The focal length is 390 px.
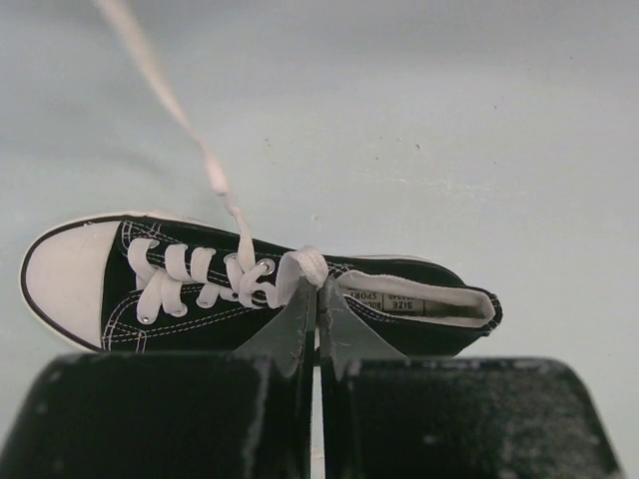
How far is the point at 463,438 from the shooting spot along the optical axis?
3.0cm

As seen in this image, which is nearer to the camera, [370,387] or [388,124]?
[370,387]

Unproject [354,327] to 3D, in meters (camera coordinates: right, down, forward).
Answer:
(0.008, 0.021, 0.097)

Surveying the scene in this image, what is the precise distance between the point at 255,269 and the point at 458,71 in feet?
0.65

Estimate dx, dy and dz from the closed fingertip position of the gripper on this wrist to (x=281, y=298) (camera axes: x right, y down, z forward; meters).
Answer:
(-0.017, 0.007, 0.022)

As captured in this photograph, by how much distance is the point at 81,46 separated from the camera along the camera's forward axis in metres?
0.27

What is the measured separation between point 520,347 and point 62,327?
26.9 centimetres

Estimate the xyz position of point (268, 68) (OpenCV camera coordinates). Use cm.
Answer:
(-3.7, -11.9, 26.4)

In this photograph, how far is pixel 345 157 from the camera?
0.26m

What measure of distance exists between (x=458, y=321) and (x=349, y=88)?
16.8 centimetres

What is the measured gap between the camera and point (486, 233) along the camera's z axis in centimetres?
25.2

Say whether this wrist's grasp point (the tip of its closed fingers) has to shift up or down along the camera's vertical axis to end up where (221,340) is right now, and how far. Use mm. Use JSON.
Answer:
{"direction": "down", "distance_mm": 36}

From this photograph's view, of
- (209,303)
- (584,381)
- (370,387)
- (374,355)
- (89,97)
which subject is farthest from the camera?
(89,97)

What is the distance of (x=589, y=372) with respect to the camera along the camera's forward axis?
242mm

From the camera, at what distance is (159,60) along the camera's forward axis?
0.869ft

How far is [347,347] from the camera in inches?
3.28

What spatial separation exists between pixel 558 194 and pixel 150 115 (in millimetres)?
277

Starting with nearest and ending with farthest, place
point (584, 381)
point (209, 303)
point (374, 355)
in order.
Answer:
1. point (374, 355)
2. point (209, 303)
3. point (584, 381)

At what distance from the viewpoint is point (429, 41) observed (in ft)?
0.87

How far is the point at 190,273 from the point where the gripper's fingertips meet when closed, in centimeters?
7.4

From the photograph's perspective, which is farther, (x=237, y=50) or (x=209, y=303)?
(x=237, y=50)

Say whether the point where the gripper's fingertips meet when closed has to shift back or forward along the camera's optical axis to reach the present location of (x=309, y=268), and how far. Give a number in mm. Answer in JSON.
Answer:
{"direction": "back", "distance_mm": 20}

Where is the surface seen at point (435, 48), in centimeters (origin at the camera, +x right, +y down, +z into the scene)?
(7.8, -13.3, 26.6)

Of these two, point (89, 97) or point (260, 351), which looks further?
point (89, 97)

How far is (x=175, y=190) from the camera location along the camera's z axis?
255 millimetres

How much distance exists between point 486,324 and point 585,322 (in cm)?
12.0

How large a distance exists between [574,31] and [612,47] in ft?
0.09
